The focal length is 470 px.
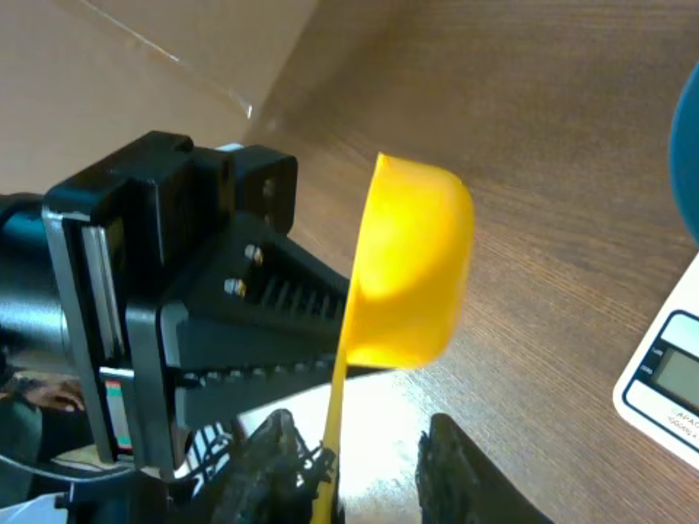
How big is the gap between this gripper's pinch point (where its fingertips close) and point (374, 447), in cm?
30.3

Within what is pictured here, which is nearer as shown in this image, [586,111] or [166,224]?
[166,224]

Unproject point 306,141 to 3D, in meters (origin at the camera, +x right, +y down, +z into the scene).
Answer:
(-0.059, -0.166, 0.654)

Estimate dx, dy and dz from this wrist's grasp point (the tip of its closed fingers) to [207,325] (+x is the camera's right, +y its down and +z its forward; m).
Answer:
(-0.042, -0.017, 0.038)

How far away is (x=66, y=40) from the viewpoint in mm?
685

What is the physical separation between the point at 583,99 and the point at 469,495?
35.5 cm

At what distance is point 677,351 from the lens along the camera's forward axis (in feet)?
0.745

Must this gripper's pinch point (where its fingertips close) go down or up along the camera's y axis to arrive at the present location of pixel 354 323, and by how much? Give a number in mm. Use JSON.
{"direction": "up", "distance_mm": 18}

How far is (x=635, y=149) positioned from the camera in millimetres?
300

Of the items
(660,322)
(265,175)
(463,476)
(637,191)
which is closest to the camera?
(463,476)

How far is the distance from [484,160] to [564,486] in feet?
0.826

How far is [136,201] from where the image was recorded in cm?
13.3

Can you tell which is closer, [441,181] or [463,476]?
[463,476]

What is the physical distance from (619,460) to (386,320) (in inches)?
7.91

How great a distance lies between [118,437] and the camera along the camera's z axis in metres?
0.154

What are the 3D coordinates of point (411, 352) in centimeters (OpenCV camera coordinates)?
(1.8, 2.6, 13.3)

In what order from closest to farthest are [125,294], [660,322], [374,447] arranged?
[125,294] < [660,322] < [374,447]

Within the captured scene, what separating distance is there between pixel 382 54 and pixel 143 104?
40.9 centimetres

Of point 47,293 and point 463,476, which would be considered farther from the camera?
point 47,293

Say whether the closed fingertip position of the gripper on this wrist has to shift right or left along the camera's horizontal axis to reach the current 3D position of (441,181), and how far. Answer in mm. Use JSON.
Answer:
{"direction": "right", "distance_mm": 23}

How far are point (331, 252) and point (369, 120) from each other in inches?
6.58

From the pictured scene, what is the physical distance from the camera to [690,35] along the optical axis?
298mm

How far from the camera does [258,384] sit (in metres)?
0.148

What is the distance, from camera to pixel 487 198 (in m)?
0.378

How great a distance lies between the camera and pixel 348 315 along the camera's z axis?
0.123 m

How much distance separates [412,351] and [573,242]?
22.4cm

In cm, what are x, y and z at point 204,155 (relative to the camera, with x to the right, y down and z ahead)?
(-4.9, -3.6, 16.1)
